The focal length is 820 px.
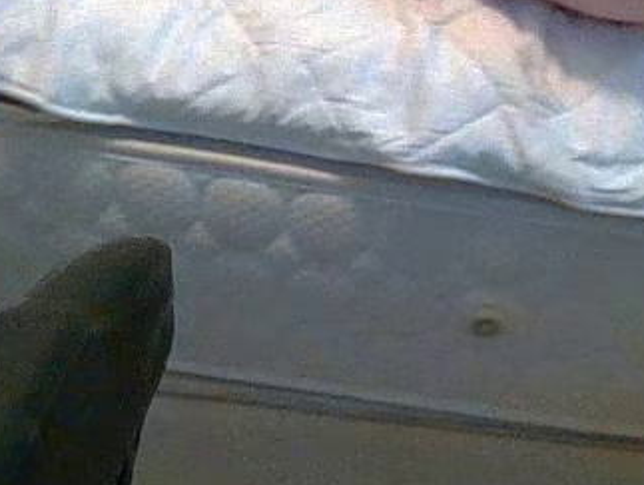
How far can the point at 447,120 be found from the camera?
1.903 feet

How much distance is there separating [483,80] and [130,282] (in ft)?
1.762

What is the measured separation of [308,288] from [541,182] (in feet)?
0.679

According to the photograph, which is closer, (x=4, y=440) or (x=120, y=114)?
(x=4, y=440)

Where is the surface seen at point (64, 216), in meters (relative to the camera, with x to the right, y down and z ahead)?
(-0.204, -0.021, 0.658)

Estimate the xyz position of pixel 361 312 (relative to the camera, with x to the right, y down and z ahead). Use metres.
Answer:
(0.034, 0.057, 0.668)

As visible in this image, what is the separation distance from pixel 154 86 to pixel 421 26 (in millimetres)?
210

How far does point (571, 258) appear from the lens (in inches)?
23.64

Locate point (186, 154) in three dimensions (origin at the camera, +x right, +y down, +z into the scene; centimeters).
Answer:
(-10.1, -6.6, 61.8)

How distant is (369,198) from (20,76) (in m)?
0.274

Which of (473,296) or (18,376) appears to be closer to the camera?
(18,376)

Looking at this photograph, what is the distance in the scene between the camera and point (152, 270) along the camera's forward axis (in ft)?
0.315

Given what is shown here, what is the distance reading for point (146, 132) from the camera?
61.7 centimetres

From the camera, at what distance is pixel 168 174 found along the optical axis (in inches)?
24.59

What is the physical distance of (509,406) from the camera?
2.317 feet

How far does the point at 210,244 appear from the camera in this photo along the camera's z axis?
0.651 m

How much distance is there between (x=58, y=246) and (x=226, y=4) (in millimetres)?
239

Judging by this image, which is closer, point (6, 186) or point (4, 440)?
point (4, 440)

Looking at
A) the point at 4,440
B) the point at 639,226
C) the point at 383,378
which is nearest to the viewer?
the point at 4,440

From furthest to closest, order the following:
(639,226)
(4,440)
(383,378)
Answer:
(383,378) → (639,226) → (4,440)

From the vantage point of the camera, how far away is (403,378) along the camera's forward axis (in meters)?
0.706

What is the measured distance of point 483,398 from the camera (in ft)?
2.317

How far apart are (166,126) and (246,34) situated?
9.3cm
